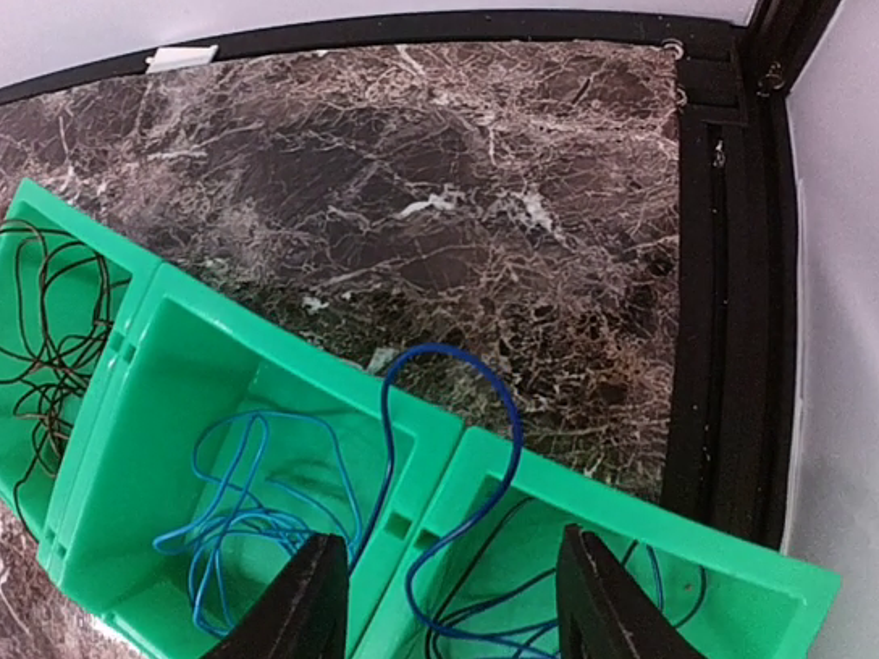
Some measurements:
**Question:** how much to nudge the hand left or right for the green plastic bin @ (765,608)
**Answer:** 9.4 centimetres to the right.

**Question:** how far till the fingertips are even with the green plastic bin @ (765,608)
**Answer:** 1.1 centimetres.

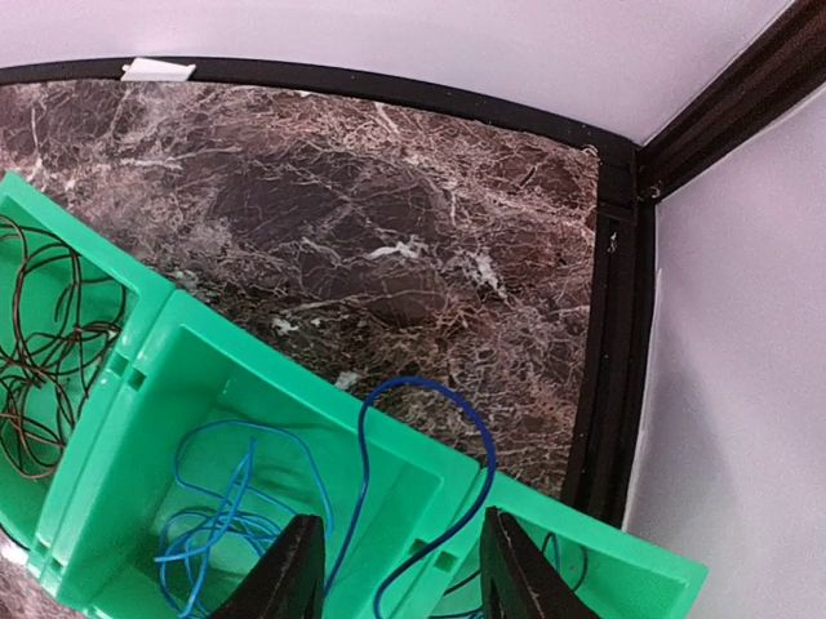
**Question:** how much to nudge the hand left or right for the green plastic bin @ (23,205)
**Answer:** 16.5 centimetres to the left.

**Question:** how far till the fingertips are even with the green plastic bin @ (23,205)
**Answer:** 8.4 centimetres.

